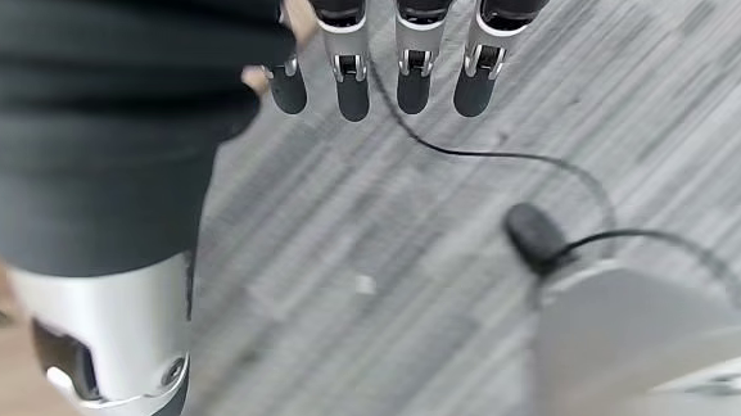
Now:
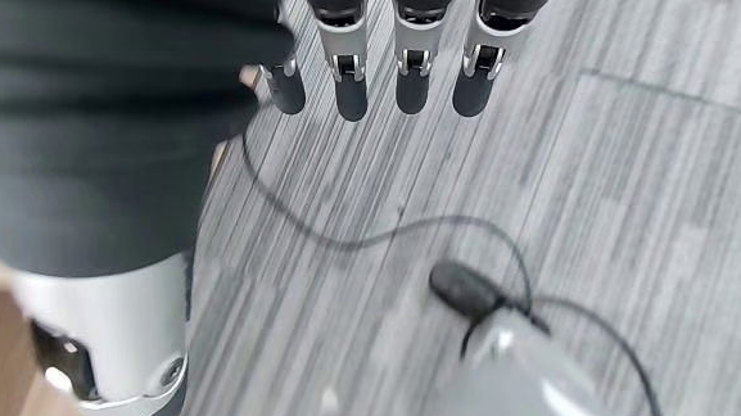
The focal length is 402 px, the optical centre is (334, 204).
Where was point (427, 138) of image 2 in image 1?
[567, 73]
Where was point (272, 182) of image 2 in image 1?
[384, 58]
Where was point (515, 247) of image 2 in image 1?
[611, 214]
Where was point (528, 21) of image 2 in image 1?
on the gripper
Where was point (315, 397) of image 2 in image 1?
[353, 275]
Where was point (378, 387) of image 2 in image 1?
[414, 290]
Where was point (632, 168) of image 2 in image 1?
out of view
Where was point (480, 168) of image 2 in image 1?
[608, 126]
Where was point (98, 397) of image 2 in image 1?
on the gripper
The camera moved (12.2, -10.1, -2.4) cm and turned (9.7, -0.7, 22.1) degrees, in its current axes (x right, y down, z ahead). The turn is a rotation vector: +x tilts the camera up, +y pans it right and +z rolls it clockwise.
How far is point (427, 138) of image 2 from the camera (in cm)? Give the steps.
Match in image 1: (567, 73)
Lens distortion: small
Without the rotation = (567, 73) rotated by (-9.7, 0.7, -22.1) degrees = (510, 69)
Shift in x = 510 − 427 = 83 px
Pixels from centre = 510 − 334 = 176 px
Depth = (focal length × move right − pixels from centre × move ahead) / shift = (402 × 12.2 − 176 × (-2.4)) / 83 = (4904.4 − (-422.4)) / 83 = 5326.8 / 83 = 64.2 cm
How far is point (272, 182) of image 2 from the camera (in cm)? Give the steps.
Match in image 1: (384, 58)
Lens distortion: small
Without the rotation = (384, 58) rotated by (-9.7, 0.7, -22.1) degrees = (343, 121)
Shift in x = 343 − 272 = 71 px
Pixels from centre = 343 − 334 = 9 px
Depth = (focal length × move right − pixels from centre × move ahead) / shift = (402 × 12.2 − 9 × (-2.4)) / 71 = (4904.4 − (-21.6)) / 71 = 4926 / 71 = 69.4 cm
